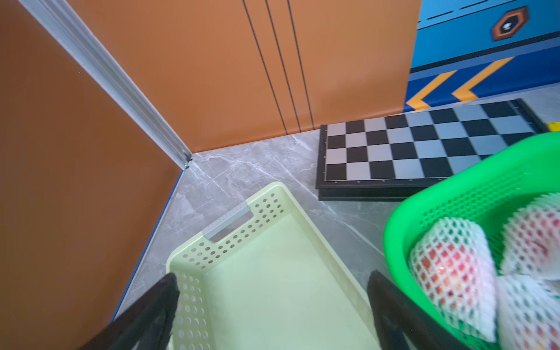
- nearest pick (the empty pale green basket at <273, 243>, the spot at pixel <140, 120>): The empty pale green basket at <273, 243>
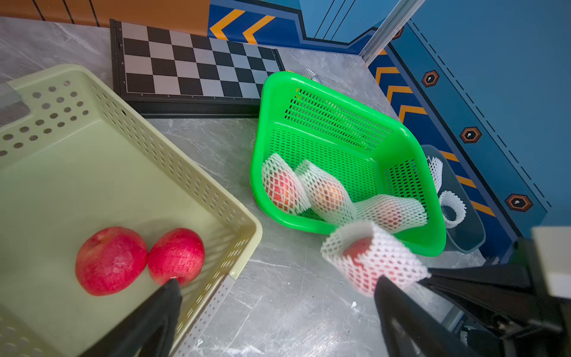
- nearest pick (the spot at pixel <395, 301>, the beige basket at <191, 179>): The spot at pixel <395, 301>
